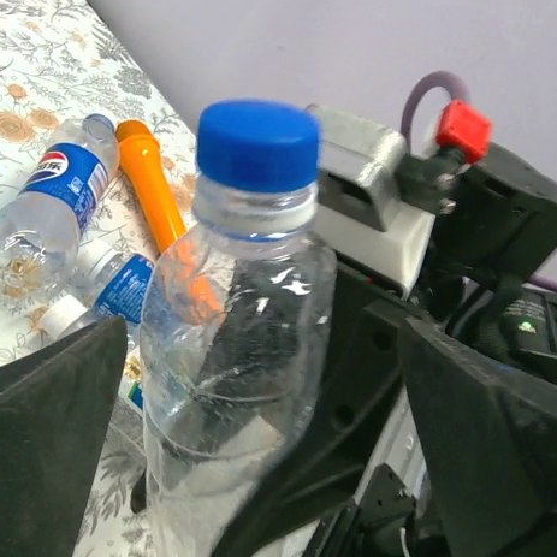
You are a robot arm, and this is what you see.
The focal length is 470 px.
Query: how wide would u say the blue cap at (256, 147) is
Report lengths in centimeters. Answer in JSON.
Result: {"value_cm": 3.0}
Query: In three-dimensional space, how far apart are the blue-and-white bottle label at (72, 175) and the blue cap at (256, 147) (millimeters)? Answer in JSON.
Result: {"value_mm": 318}
